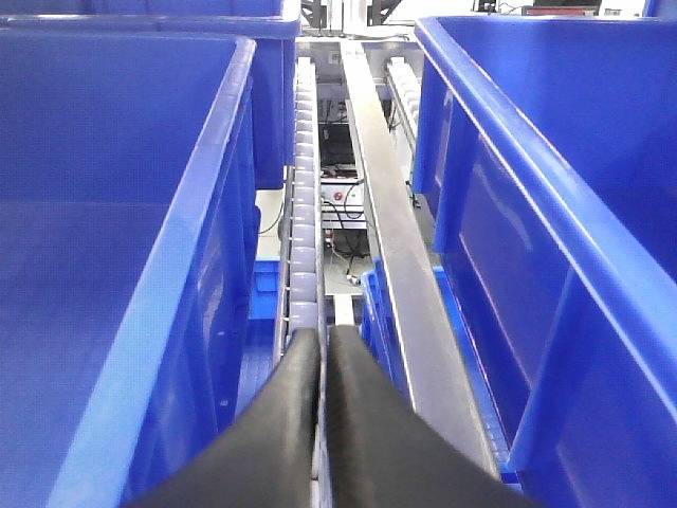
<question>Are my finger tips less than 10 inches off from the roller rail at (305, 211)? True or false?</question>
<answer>False.</answer>
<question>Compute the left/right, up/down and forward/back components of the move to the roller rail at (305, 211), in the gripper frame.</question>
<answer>Left: 0.6 inches / down: 4.1 inches / forward: 15.6 inches.</answer>
